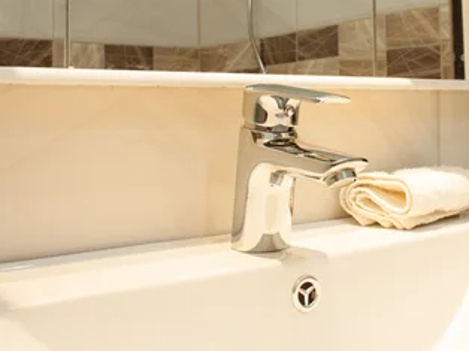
Find the real distance, not the image one, between the point at (153, 54) and the folded white towel at (414, 196). In centimeters, please. ~25.9 centimeters.
Where along the depth axis is the point at (160, 5), counting from the camera in centimeters? ~97.5 centimeters.
Give me the depth of the folded white towel at (414, 196). In centimeters, please. ~98.7 centimeters.
Where along the depth axis is the chrome faucet at (278, 166), counting from the camera in centimeters? ~88.1 centimeters.
What distance separates the point at (153, 54) from the camera in centimeters? ~96.2 centimeters.
